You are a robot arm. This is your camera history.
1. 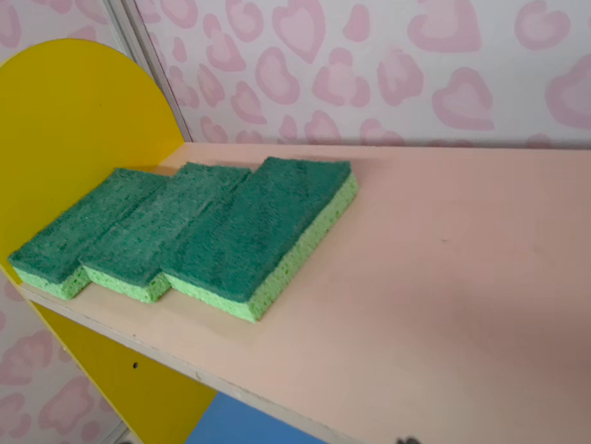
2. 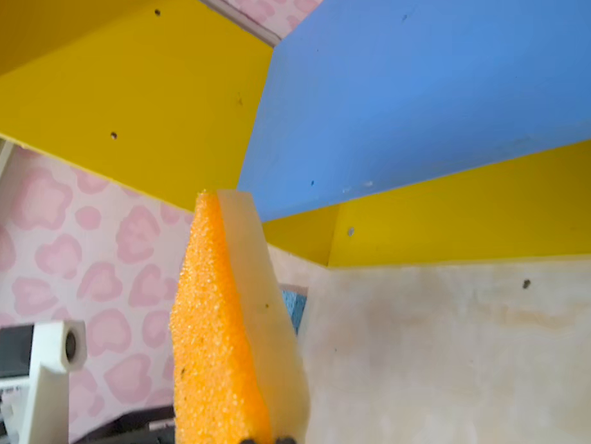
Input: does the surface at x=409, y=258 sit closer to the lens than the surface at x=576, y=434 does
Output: No.
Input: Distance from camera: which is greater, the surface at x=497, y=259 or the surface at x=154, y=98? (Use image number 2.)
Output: The surface at x=154, y=98.
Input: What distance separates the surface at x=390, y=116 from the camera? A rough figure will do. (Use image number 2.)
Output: 10 inches.
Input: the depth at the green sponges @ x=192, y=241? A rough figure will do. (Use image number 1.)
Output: 10 inches.
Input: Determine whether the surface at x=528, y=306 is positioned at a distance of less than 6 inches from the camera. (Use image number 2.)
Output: No.
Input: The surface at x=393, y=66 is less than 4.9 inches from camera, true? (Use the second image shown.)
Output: No.
